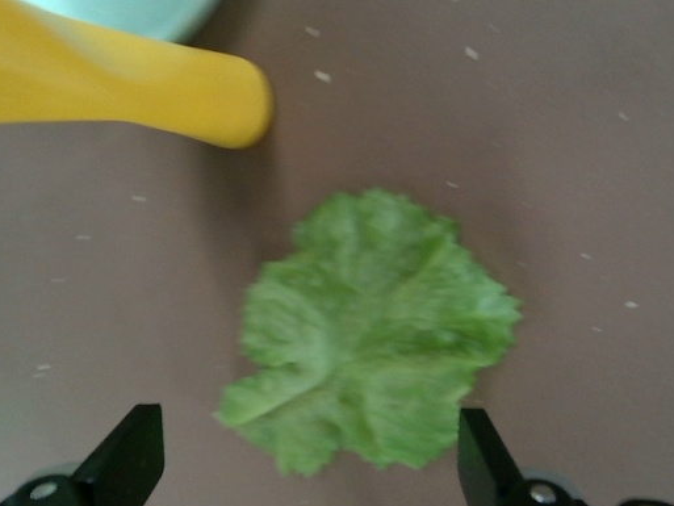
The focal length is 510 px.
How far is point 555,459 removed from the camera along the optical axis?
20.4cm

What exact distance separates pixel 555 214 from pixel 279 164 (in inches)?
5.24

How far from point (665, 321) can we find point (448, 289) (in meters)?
0.079

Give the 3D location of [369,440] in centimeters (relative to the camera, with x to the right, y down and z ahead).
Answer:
(1.5, 8.5, 23.4)

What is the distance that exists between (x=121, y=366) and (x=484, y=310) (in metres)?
0.238

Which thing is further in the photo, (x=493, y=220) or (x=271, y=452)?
(x=271, y=452)

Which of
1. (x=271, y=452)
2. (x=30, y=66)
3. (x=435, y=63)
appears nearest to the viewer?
(x=30, y=66)

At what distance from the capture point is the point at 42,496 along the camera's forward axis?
4.16 inches

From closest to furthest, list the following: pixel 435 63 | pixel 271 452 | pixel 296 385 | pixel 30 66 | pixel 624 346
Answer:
1. pixel 30 66
2. pixel 624 346
3. pixel 435 63
4. pixel 296 385
5. pixel 271 452

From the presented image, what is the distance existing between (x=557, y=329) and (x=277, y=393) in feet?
0.425

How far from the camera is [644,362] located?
0.608 feet

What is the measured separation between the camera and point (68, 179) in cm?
34.0

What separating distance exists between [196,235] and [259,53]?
4.16 inches

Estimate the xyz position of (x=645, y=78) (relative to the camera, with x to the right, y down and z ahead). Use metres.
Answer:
(0.111, -0.063, 0.176)

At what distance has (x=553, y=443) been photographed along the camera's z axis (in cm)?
20.4

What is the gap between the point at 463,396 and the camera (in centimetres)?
20.6

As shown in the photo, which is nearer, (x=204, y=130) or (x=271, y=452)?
(x=204, y=130)

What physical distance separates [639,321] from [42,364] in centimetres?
37.8

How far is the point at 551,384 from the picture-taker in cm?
20.3

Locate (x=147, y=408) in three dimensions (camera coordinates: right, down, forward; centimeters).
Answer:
(-5.3, 4.4, 14.6)

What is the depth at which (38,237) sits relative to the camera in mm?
362

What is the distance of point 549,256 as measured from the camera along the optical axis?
0.651ft

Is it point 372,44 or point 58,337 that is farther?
point 58,337
